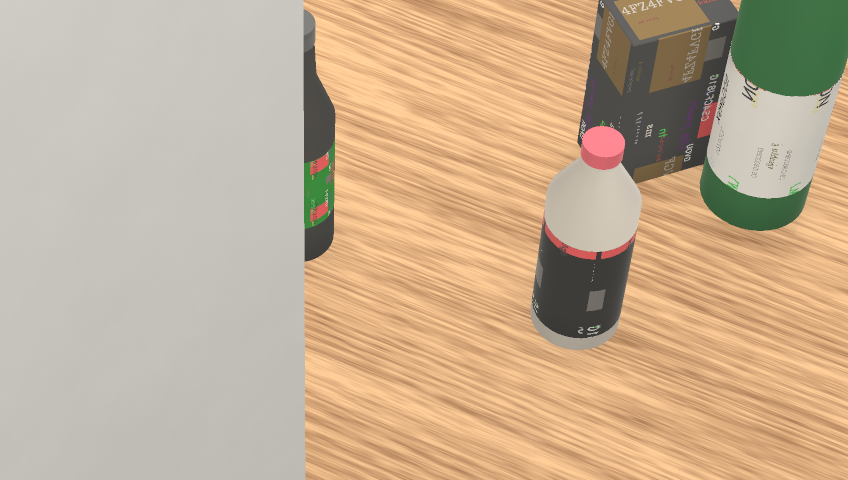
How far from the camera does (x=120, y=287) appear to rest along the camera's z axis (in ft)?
3.301

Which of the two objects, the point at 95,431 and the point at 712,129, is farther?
the point at 712,129

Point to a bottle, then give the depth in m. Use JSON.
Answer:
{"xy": [586, 245], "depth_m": 1.389}

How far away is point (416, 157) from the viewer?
5.268 feet

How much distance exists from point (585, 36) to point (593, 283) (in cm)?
35.8

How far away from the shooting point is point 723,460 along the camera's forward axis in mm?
1422

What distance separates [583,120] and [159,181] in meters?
0.679

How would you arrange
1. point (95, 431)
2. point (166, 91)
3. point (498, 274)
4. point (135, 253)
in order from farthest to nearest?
point (498, 274) > point (95, 431) > point (135, 253) > point (166, 91)

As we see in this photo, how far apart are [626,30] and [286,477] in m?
0.443

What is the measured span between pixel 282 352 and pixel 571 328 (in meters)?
0.344

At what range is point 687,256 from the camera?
60.98 inches

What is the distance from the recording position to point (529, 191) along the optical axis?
1.587 m

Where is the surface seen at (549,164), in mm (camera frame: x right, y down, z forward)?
(104, -63, 1607)

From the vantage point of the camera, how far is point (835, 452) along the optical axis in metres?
1.432

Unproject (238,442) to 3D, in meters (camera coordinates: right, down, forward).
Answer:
(-0.116, 0.127, 1.208)

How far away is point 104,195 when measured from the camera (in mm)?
948

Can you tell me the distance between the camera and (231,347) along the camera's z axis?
1.131 metres

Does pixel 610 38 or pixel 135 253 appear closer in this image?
pixel 135 253
